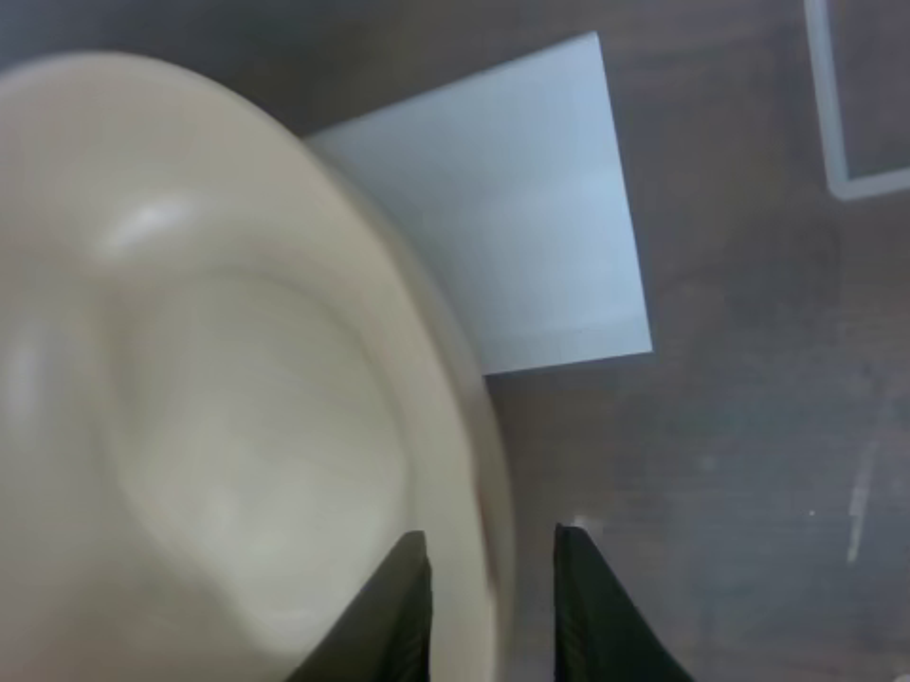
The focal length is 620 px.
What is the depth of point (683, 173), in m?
0.14
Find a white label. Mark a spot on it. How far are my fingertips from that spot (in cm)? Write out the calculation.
Where the fingertips would meet: pixel (474, 564), depth ≈ 9.5 cm
White label: pixel (501, 209), depth ≈ 15.3 cm
Ahead = object depth - fingertip depth = 15.3 - 9.5 = 5.8 cm
Right of the fingertips ≈ 0.6 cm
Down from the fingertips ≈ -6.7 cm
Straight-line distance = √(ahead² + right² + down²) = √(5.8² + 0.6² + (-6.7)²) = 8.9 cm
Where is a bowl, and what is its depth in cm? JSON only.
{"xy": [160, 417], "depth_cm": 20.1}
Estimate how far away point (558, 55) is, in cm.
14.4
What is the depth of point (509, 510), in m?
0.16
